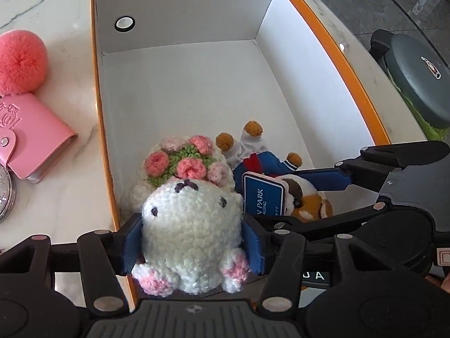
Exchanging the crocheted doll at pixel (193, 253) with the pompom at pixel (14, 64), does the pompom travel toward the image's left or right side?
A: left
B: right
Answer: B
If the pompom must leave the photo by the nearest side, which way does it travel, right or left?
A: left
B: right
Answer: A
